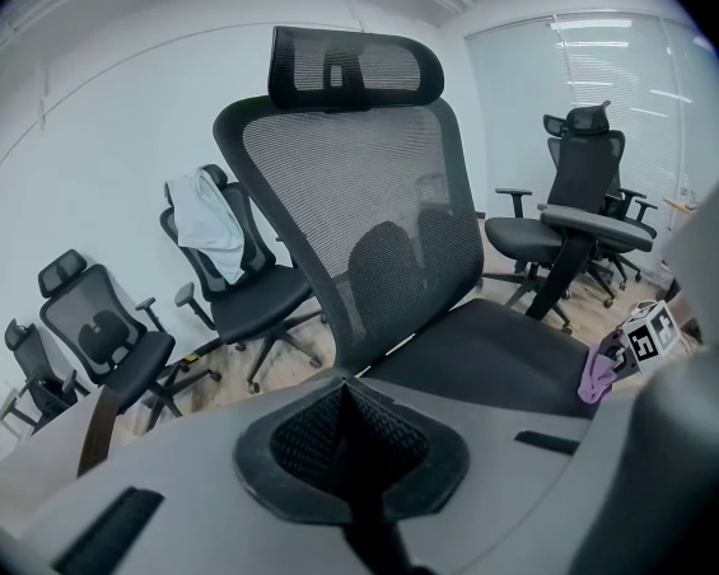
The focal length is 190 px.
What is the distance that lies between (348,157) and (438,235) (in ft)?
0.786

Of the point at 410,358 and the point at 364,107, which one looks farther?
the point at 410,358

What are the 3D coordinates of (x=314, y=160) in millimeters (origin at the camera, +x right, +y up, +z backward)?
(-68, 203, -267)

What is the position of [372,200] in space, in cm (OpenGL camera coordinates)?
(2.4, 15.2, -31.8)

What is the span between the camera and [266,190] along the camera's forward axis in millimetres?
239

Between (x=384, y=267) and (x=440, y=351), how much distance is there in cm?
25.4

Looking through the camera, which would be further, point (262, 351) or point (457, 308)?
point (262, 351)

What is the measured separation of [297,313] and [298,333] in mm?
148

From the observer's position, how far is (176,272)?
0.899 m

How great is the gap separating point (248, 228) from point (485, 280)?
1560mm

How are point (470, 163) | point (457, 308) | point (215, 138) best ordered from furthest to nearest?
point (470, 163), point (457, 308), point (215, 138)

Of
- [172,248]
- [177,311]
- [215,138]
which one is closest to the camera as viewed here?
[215,138]

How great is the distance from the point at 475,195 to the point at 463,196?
214.2cm

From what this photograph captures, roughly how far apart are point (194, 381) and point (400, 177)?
142.5 cm

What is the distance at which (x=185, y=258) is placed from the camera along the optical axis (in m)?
0.909

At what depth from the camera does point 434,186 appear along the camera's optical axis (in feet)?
1.213

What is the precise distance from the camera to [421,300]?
0.406m

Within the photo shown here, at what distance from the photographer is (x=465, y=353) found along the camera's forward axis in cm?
40.9

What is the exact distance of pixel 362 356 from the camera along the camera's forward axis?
1.178 feet

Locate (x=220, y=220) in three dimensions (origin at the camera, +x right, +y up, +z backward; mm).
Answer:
(-736, 360, -845)

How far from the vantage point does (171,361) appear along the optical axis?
1.000 metres

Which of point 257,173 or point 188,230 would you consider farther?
point 188,230

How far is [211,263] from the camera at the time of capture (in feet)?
2.833
